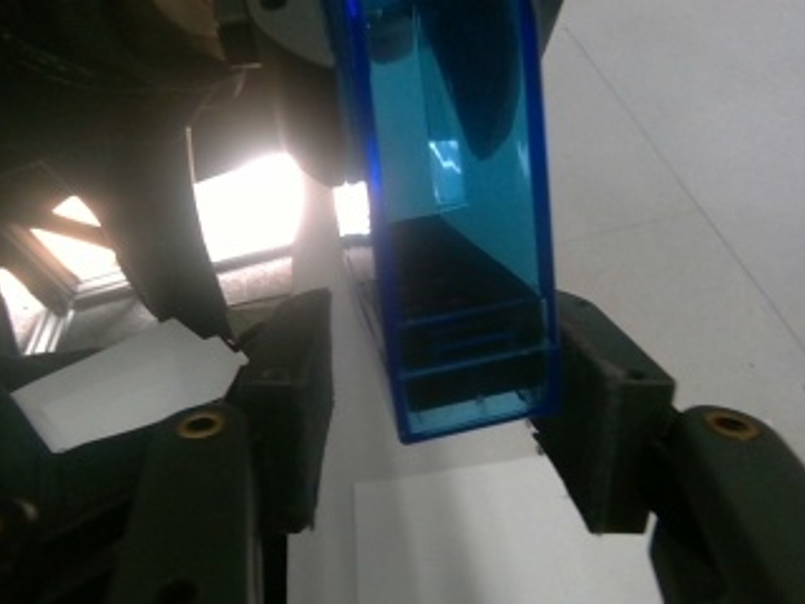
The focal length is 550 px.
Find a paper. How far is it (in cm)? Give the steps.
Position in the image: (164, 371)
Opposite edges: (38, 431), (225, 344)
Span in the image = sqrt((225 - 38)**2 + (431 - 344)**2) = 206 px
True span ~ 10.4 cm
Distance = focal length * true span / span in the image = 550 * 10.4 / 206 = 27.8 cm
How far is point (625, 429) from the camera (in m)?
0.073
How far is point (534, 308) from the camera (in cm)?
7.7
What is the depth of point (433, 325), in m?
0.077
